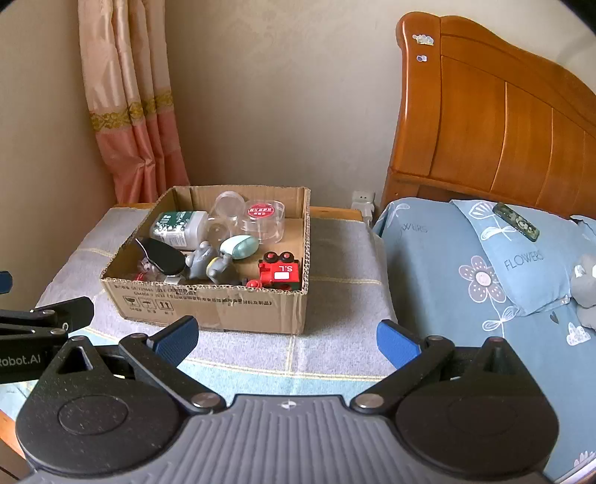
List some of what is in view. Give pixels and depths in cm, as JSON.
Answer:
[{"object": "cardboard box", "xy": [261, 309], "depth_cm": 29.2}, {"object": "pale-green egg", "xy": [239, 247], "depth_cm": 38.3}]

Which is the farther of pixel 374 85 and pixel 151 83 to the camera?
pixel 374 85

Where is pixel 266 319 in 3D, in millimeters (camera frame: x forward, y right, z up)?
(303, -24, -72)

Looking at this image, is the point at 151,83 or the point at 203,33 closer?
the point at 151,83

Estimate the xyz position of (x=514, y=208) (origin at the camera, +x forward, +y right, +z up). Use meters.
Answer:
(0.627, 0.691, 0.141)

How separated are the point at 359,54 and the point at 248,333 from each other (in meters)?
0.867

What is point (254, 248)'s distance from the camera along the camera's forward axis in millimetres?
400

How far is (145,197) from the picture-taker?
73.1 cm

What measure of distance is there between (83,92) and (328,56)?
75.0 cm

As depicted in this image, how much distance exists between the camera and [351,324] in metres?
0.344

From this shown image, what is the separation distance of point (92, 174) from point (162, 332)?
81.2 cm

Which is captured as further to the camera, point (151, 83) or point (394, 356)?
point (151, 83)

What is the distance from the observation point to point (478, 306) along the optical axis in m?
0.487

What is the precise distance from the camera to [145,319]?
323 millimetres

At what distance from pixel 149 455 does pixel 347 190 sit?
1069 millimetres

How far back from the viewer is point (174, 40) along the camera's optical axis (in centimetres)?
68.4

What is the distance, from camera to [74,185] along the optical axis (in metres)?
0.583

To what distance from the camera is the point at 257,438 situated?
4.5cm
